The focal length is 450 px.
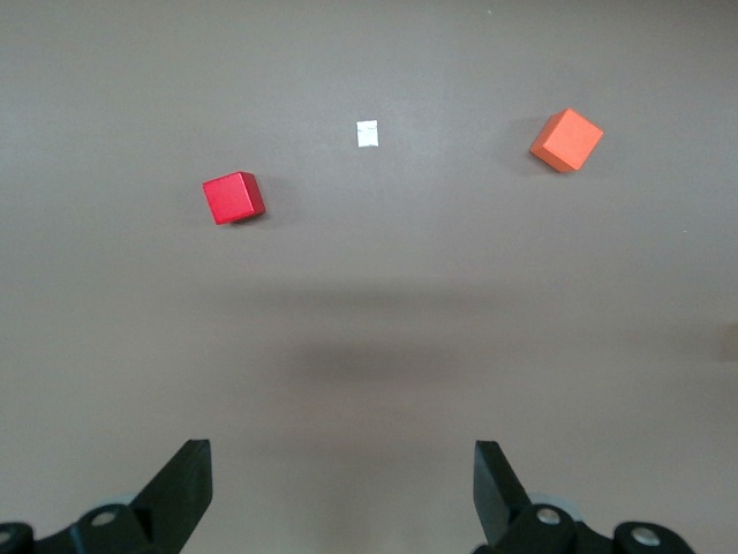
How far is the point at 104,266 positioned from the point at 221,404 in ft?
0.782

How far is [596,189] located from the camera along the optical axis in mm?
547

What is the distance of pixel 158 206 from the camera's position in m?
0.560

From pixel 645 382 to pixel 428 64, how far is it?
1.628 feet

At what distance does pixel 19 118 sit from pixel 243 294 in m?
0.345

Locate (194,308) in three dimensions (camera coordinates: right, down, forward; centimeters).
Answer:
(-23.4, 3.5, 58.5)

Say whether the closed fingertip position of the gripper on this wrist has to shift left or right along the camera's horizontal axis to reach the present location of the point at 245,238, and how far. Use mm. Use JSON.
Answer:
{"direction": "left", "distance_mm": 151}

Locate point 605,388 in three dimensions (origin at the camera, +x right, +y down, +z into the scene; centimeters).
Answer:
(31.3, 14.2, 59.5)

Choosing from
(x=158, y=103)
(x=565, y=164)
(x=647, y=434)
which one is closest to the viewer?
(x=565, y=164)

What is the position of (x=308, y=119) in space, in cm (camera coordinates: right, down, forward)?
(-7.7, -19.6, 53.8)

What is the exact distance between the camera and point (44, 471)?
0.634 m

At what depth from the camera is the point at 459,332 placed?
58.4 cm

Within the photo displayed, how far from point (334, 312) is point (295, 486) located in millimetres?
263

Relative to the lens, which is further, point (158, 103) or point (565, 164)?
point (158, 103)

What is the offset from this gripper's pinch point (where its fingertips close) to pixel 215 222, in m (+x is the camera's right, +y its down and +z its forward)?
(-0.172, -0.132, 0.353)

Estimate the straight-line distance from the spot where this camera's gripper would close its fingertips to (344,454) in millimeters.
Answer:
490

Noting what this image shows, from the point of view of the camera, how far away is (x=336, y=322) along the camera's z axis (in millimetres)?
585

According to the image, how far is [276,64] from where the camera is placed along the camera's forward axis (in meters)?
0.526

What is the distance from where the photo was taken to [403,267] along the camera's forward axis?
1.868ft

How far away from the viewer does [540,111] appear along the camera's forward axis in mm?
531

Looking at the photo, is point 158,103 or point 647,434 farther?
point 647,434

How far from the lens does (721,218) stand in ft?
1.803

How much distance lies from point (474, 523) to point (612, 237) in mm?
439

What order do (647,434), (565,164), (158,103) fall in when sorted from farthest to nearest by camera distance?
1. (647,434)
2. (158,103)
3. (565,164)

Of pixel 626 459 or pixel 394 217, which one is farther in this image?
pixel 626 459

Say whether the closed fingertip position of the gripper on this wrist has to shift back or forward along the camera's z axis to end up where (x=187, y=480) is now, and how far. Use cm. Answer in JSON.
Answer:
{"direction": "back", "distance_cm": 3.4}

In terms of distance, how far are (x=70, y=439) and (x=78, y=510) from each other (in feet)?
0.373
